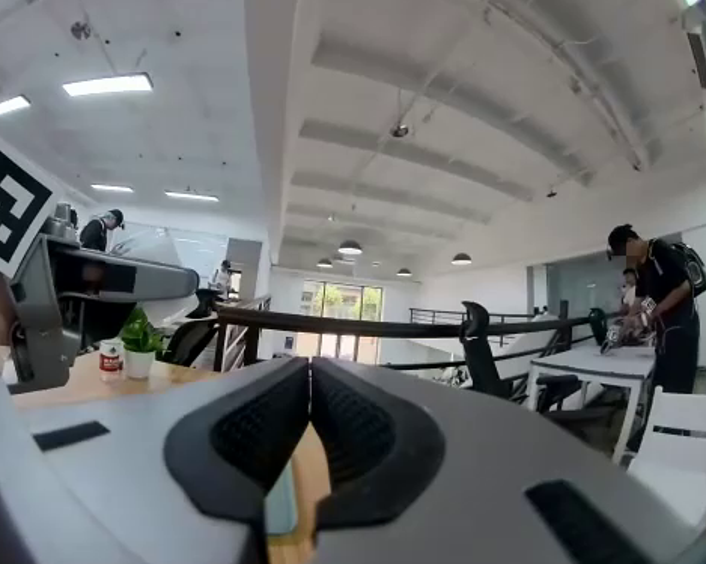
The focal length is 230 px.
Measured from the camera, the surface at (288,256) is 6.8 m away.
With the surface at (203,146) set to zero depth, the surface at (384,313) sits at 4.3 m.
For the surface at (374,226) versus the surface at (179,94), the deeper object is the surface at (374,226).
